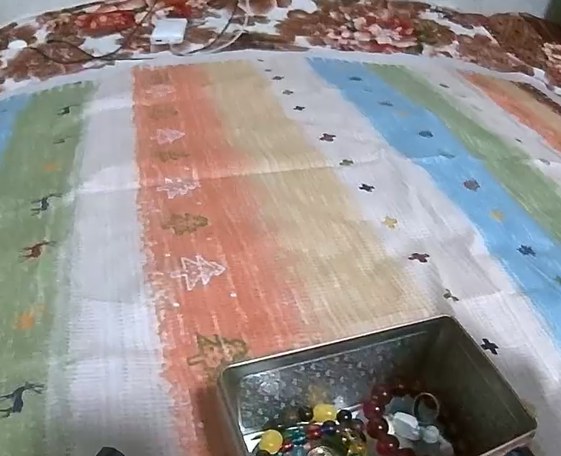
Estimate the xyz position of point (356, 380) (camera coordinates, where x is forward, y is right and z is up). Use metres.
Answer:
(0.252, 0.044, -0.088)

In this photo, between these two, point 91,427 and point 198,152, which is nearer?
point 91,427

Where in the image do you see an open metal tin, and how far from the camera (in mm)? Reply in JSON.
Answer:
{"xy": [491, 380], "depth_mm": 213}

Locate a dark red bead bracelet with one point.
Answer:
(391, 431)

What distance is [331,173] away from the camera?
501 millimetres

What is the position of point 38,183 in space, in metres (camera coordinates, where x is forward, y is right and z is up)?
(0.466, -0.272, 0.063)

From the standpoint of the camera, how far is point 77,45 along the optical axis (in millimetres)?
862

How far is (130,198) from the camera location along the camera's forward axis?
443 millimetres

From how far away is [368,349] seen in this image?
9.44 inches

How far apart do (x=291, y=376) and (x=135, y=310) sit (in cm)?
14.7

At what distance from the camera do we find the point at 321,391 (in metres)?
0.246

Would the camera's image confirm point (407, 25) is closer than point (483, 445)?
No

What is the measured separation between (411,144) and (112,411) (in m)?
0.479

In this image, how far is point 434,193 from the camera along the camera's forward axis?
48.3 centimetres

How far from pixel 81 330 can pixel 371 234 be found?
10.39 inches

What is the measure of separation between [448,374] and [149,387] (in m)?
0.188

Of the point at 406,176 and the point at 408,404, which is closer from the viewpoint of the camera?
the point at 408,404

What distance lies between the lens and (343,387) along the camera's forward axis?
0.250 metres

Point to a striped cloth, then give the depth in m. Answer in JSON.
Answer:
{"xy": [25, 298], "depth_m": 0.325}

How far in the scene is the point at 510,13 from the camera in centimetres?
117.6
